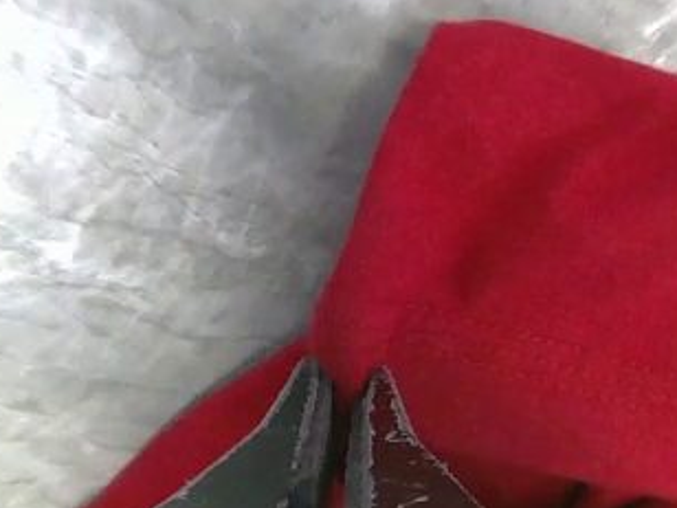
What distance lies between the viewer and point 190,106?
0.479 feet

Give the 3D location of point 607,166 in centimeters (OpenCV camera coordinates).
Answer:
(4.9, -1.6, 15.5)

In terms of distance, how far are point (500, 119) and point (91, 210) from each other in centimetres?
7.2

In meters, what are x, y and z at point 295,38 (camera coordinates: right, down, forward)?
(-0.007, -0.036, 0.145)

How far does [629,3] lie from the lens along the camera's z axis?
6.09 inches

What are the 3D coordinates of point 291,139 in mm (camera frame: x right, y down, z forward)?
(-8, -20, 152)

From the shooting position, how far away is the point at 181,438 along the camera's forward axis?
156 mm

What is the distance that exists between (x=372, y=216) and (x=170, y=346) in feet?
0.15

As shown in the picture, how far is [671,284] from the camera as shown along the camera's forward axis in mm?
158

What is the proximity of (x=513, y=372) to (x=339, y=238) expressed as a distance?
4.1 cm

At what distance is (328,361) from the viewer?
0.16 metres

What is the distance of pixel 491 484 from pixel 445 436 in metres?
0.02

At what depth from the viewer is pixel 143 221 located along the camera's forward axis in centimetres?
15.2

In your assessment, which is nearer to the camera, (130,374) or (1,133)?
(1,133)

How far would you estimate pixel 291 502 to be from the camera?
8.6cm

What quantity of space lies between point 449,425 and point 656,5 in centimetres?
8.7

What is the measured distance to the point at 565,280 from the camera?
0.509 ft

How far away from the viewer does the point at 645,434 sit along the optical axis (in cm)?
16.3

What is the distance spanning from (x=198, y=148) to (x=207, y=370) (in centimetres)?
4.3
